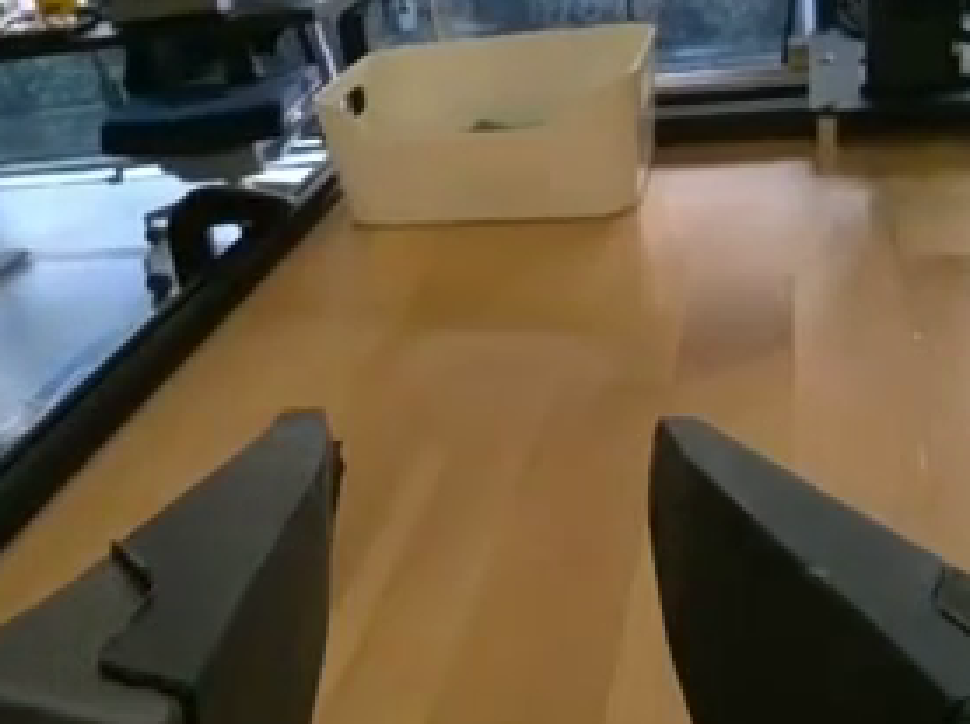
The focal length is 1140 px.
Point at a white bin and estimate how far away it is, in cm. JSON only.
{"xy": [463, 103], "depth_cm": 79.2}
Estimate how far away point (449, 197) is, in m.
0.689
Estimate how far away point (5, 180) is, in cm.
436.4
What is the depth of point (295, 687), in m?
0.086
